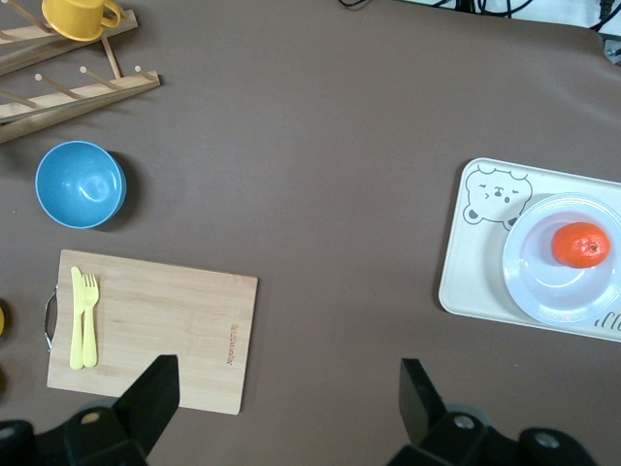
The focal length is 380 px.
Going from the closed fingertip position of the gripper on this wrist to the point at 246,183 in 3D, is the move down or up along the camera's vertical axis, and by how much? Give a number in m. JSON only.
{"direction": "up", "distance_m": 0.153}

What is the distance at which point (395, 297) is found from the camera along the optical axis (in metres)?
0.640

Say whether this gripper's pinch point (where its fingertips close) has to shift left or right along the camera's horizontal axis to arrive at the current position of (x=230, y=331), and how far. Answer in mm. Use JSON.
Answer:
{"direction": "left", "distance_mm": 129}

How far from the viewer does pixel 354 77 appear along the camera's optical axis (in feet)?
2.035

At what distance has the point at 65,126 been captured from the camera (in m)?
0.622

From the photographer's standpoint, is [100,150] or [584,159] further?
[584,159]

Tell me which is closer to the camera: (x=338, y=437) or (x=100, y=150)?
(x=100, y=150)

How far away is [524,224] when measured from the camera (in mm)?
629

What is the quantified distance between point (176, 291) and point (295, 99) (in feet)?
1.233

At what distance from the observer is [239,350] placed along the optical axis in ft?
2.073

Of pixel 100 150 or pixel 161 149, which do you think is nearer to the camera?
pixel 100 150

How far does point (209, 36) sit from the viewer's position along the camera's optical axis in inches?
24.21

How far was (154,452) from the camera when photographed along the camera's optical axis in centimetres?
64.9

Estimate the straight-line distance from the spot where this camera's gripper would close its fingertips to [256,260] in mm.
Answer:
479

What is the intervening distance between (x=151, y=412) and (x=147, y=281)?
0.546 m

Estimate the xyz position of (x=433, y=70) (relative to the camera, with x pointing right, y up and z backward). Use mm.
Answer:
(199, 277, -621)

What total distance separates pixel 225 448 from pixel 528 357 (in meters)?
0.549

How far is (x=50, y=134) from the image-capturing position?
0.622 m

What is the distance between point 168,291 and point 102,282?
112 millimetres

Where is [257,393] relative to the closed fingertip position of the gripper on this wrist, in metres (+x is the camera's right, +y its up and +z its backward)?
(-0.086, -0.208, -0.482)

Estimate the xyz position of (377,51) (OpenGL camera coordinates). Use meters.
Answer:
(0.106, 0.306, -0.618)

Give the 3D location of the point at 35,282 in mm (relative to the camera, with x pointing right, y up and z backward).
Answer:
(-473, -76, -634)

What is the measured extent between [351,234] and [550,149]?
365 mm

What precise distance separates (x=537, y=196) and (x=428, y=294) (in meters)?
0.247

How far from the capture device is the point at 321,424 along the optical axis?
650 mm
